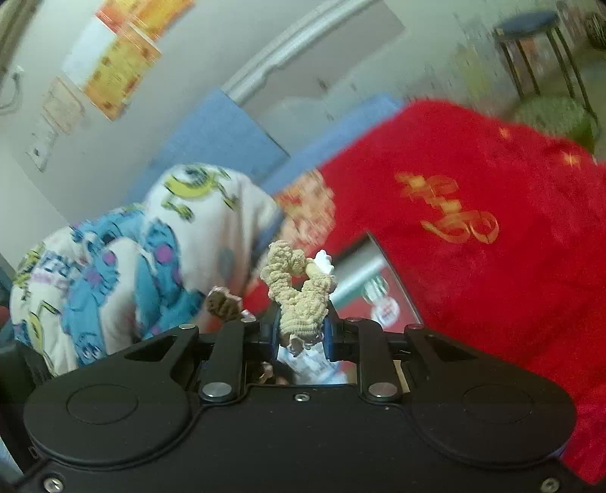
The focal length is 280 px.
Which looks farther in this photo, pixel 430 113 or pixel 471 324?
pixel 430 113

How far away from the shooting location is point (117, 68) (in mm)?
816

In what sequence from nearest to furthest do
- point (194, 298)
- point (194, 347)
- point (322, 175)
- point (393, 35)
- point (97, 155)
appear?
point (194, 347) → point (194, 298) → point (322, 175) → point (393, 35) → point (97, 155)

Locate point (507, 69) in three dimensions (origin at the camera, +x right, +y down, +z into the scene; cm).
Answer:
(92.1, -75.4, 83.0)

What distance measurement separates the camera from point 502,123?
315mm

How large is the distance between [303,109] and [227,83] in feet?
1.00

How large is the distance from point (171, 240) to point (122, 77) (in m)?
0.94

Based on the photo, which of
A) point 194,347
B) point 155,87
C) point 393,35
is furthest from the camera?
point 155,87

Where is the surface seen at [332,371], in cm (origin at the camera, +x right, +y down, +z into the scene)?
(3.0, 12.6, 24.7)

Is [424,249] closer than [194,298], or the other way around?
[424,249]

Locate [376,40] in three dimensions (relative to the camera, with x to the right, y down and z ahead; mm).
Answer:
(277, -729, 828)

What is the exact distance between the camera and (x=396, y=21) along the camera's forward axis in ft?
2.56

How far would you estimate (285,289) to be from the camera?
0.458ft

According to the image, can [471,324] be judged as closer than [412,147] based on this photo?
Yes

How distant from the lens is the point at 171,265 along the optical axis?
16.04 inches

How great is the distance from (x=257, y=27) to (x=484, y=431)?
1.12m

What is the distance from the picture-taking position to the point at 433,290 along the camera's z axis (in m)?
0.22

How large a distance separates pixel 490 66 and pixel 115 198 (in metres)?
1.80

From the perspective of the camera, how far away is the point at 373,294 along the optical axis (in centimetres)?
27.5

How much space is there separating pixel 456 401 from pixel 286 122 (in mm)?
1062

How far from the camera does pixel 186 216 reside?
17.62 inches

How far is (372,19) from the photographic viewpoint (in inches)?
30.84

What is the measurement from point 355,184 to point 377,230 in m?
0.15
